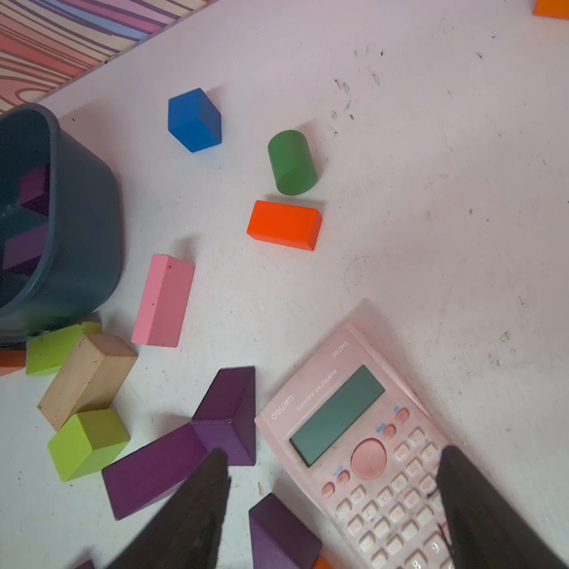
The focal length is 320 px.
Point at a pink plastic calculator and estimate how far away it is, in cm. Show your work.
Position in the image: (335, 413)
Edges: (320, 508), (431, 421)
Apparent span = √((431 − 320)² + (508 − 421)²) = 141 px
Physical span ≈ 7.8 cm
Depth = focal length × physical span / apparent span = 320 × 7.8 / 141 = 17.7 cm
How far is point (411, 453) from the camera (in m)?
0.174
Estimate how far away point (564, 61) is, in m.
0.212
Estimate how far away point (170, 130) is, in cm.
25.7
